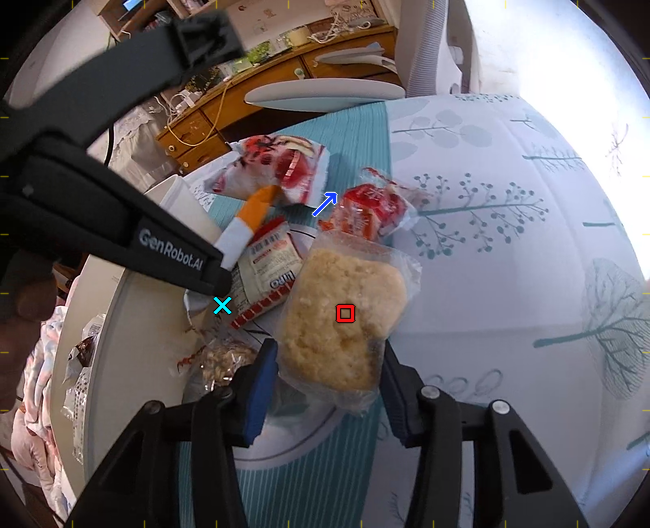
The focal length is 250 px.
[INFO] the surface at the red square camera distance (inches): 4.5
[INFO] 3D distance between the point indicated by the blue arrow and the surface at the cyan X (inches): 5.5
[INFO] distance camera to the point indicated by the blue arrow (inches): 8.5
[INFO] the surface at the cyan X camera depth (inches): 7.9
